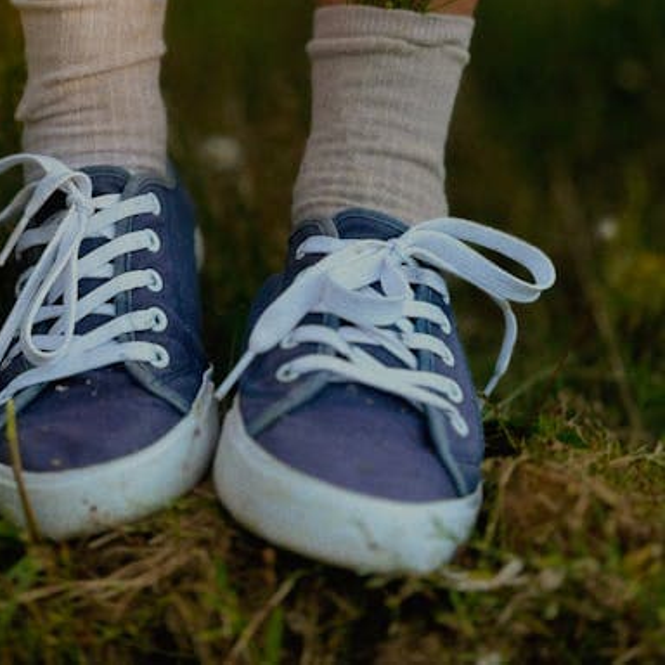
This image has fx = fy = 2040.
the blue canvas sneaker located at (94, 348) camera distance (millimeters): 832
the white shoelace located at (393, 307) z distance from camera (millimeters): 825
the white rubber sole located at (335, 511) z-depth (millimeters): 749
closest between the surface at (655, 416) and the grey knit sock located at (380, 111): grey knit sock located at (380, 111)
